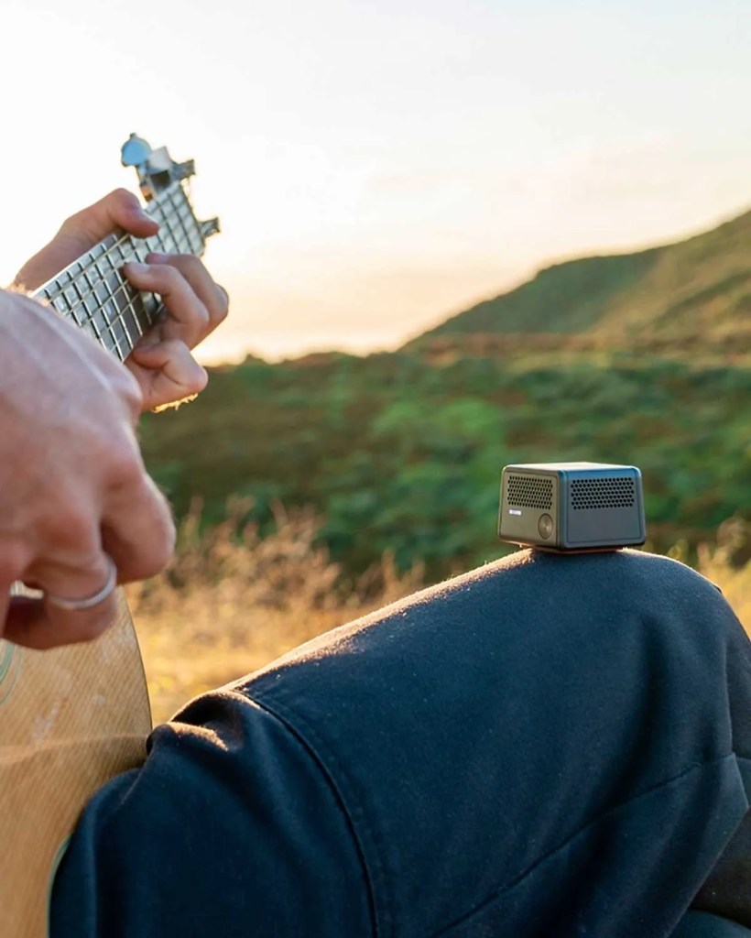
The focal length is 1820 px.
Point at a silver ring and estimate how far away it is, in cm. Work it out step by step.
Position in the image: (88, 598)
Edges: (58, 608), (116, 577)
Apparent size = sqrt((116 - 58)**2 + (608 - 577)**2) = 66 px
Actual size ~ 2.1 cm
Depth = focal length * actual size / apparent size = 1820 * 2.1 / 66 = 57.9 cm
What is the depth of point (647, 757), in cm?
72.1
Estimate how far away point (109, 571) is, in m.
0.582
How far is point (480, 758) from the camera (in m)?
0.688
